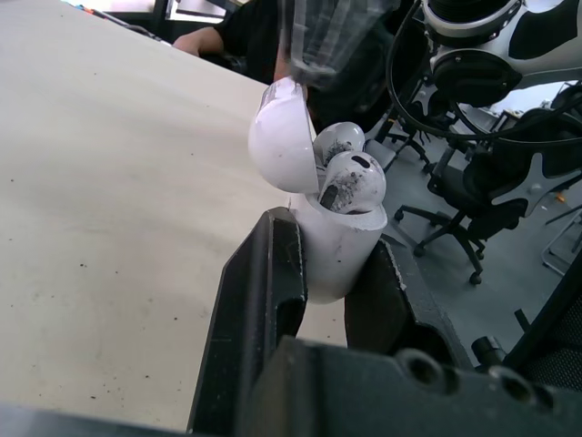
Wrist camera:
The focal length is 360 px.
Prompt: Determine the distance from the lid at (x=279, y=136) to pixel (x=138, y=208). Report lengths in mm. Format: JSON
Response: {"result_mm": 190}

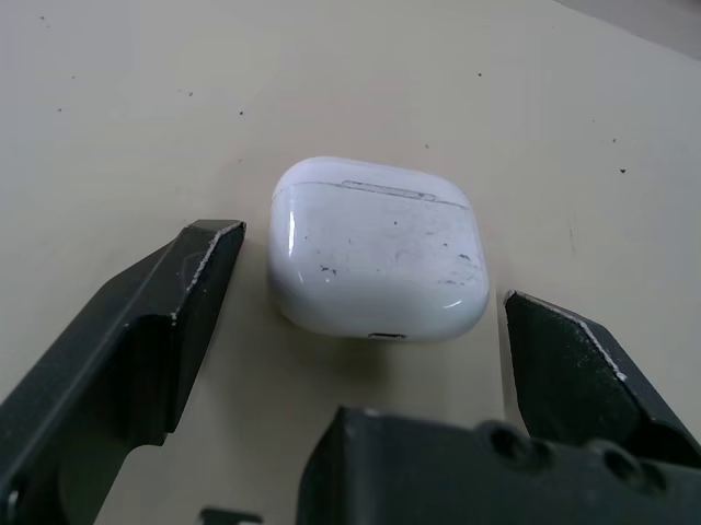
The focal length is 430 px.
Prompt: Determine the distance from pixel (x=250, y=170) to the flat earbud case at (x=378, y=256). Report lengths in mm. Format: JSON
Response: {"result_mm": 49}

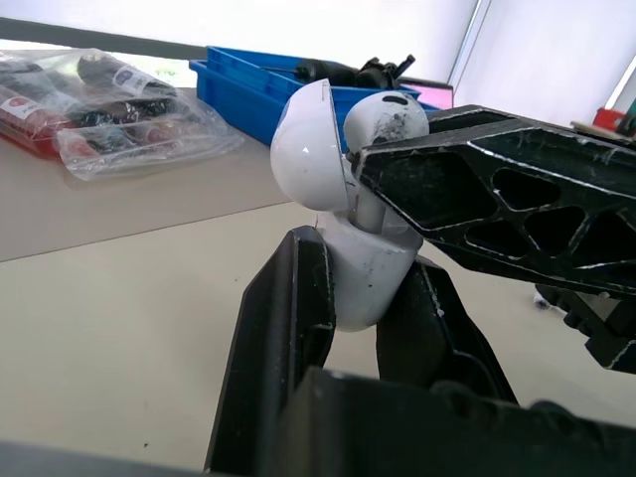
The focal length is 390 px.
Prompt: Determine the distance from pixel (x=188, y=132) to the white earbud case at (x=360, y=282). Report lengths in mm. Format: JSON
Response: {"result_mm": 341}

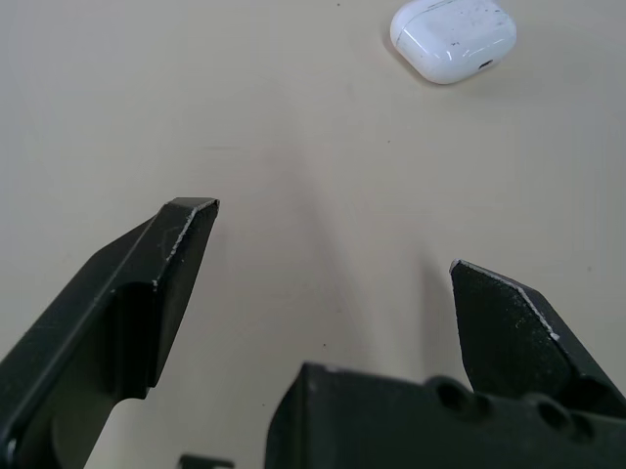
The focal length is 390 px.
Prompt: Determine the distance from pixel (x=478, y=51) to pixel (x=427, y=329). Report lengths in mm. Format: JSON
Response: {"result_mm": 108}

